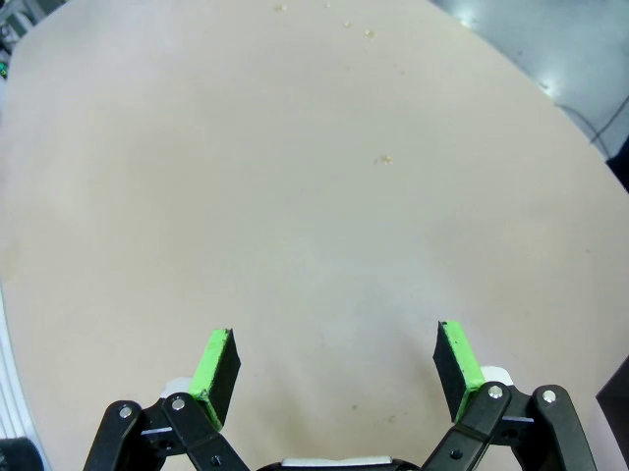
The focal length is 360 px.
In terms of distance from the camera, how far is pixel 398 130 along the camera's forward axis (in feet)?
0.953

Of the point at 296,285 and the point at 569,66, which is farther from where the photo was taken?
the point at 569,66

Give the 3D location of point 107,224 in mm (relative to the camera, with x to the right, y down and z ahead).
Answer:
(-190, -18, 290)

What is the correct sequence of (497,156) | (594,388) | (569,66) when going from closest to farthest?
1. (594,388)
2. (497,156)
3. (569,66)

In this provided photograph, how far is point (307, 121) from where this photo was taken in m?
0.302

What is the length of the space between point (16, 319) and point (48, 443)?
0.130 m

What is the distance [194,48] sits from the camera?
36.1cm

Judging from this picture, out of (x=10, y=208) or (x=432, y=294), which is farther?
(x=10, y=208)

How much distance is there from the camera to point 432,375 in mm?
222

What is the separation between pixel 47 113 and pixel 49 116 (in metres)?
0.012

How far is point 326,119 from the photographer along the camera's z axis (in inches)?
11.86

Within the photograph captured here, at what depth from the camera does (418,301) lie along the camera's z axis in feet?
0.790

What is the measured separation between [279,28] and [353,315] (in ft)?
1.058

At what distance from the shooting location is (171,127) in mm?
320

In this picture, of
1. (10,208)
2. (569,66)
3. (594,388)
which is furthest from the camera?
(569,66)

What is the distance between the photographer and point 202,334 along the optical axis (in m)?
0.248

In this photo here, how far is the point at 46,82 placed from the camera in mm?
397

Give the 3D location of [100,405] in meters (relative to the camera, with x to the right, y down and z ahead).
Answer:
(-0.175, 0.133, 0.234)

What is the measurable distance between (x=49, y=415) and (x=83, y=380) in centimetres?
6.2

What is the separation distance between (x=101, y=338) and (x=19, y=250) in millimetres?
168

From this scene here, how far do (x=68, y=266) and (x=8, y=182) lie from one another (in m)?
0.202

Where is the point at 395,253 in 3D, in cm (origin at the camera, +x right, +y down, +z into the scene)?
(5.8, 0.7, 25.4)

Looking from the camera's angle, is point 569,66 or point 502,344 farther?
point 569,66
